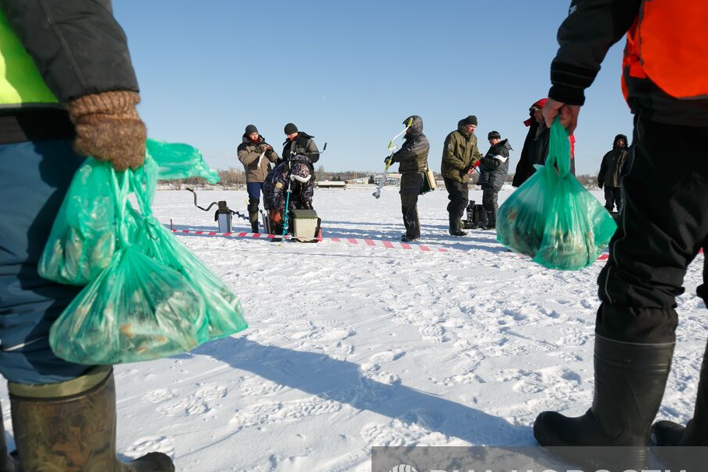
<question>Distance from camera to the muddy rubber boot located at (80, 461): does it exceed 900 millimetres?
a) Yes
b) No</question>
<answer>a) Yes</answer>
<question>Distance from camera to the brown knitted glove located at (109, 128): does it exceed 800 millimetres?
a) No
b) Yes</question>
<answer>b) Yes</answer>
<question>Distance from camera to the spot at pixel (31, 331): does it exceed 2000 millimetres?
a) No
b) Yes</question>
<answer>a) No</answer>
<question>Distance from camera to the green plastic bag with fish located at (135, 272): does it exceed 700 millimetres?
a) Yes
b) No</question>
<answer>a) Yes</answer>
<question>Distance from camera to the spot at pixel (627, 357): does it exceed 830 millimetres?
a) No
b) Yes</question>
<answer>b) Yes</answer>
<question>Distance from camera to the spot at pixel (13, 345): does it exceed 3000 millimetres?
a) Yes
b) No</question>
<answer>b) No</answer>
